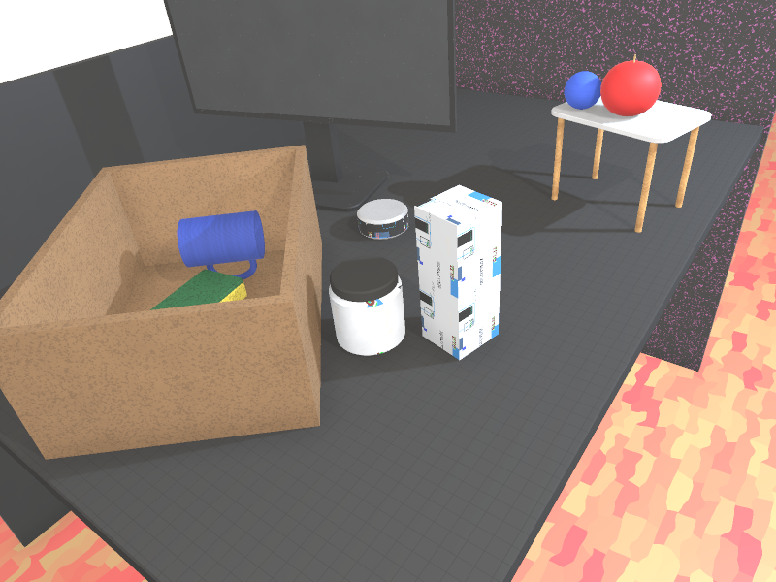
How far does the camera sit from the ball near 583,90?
Looks like 90.7 centimeters.
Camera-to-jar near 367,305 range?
Somewhere near 69.2 centimeters.
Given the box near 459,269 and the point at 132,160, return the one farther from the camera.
The farther one is the point at 132,160.
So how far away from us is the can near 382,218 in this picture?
The depth is 95.9 centimeters.
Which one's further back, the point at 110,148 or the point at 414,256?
The point at 110,148 is more distant.
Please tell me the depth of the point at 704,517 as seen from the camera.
I'd say 125.8 centimeters.
